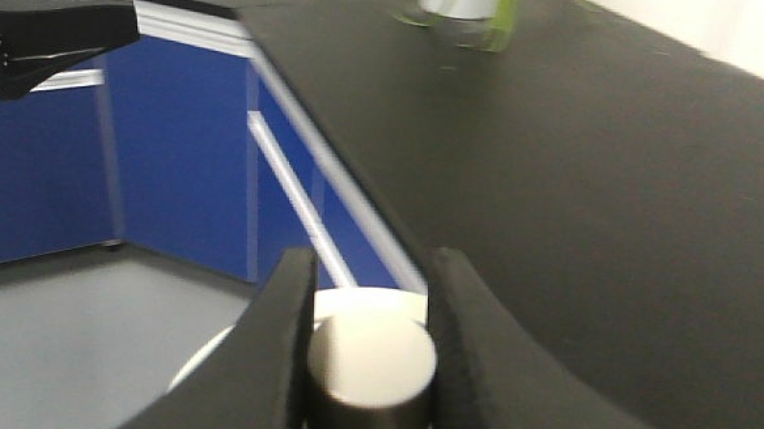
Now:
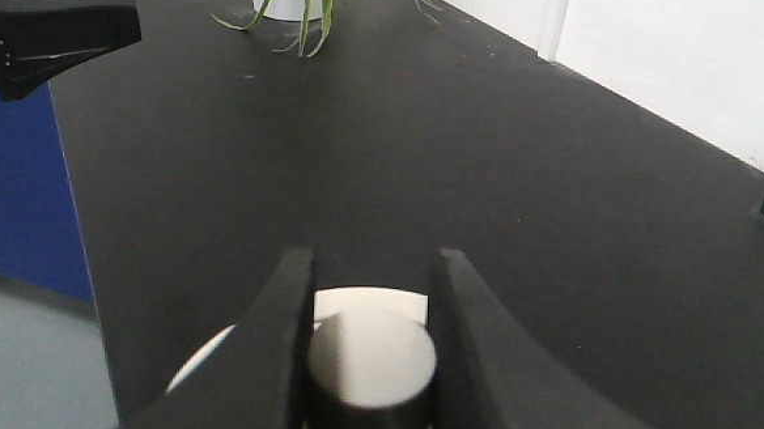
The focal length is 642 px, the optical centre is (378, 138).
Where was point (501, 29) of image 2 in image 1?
[662, 30]
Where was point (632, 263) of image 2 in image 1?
out of view
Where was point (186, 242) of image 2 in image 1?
[468, 206]
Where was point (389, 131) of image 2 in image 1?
[600, 119]
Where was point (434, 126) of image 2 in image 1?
[640, 116]
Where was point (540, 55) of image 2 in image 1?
[707, 54]
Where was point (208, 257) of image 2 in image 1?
[493, 218]
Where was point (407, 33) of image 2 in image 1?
[575, 32]
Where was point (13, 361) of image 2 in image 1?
[171, 329]
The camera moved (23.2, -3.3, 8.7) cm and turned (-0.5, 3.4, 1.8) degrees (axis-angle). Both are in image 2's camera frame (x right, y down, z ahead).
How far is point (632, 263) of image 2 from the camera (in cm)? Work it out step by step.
Match in image 1: out of view, so can't triangulate
Depth by eye ≈ 60.9 cm
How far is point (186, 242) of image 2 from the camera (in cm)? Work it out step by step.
Match in image 1: (468, 206)
Lens distortion: small
With the camera's turn undone = (468, 206) rotated by (0.5, -3.4, -1.8) degrees = (431, 198)
Shift in x = 431 - 186 = 245 px
Pixels from centre = 431 - 378 = 53 px
Depth = (focal length * move right - pixels from centre * move ahead) / shift = (642 * 23.2 - 53 * 8.7) / 245 = (14894.4 - 461.1) / 245 = 14433.3 / 245 = 58.9 cm
